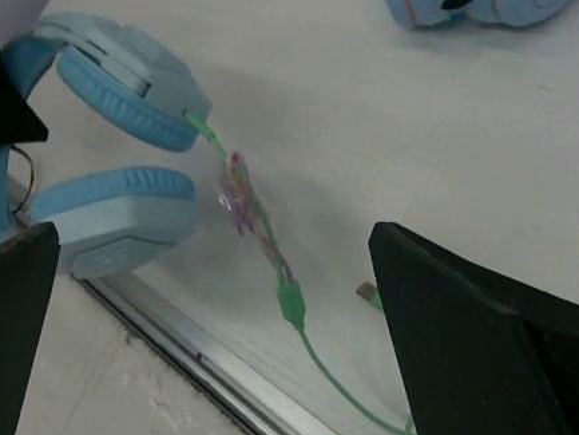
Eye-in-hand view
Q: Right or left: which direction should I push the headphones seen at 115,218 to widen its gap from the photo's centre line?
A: Left
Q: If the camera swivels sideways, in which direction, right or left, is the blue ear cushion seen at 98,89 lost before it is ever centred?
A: Right
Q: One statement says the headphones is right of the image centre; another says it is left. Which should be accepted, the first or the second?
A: The second
